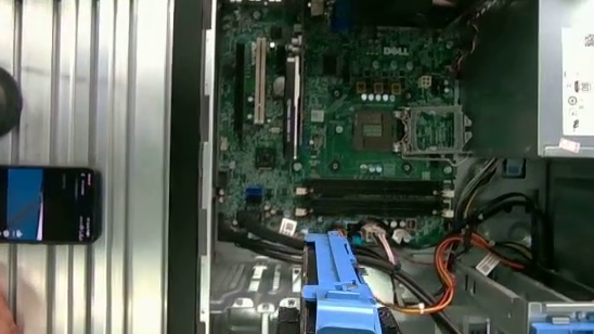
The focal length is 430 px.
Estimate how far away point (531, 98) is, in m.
0.317
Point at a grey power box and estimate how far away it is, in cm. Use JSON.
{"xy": [552, 74], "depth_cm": 31.0}
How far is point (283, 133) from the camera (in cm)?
44.0
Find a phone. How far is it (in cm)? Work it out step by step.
Pixel: (48, 205)
Edge pixels: (33, 167), (33, 242)
Apparent size = 242 - 167 = 75 px
Actual size ≈ 7.6 cm
Depth = focal length * actual size / apparent size = 430 * 7.6 / 75 = 43.6 cm
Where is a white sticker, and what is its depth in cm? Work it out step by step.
Pixel: (590, 50)
Edge pixels: (590, 29), (590, 136)
Apparent size = 136 - 29 = 107 px
Actual size ≈ 7.8 cm
Depth = focal length * actual size / apparent size = 430 * 7.8 / 107 = 31.3 cm
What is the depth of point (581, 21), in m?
0.311
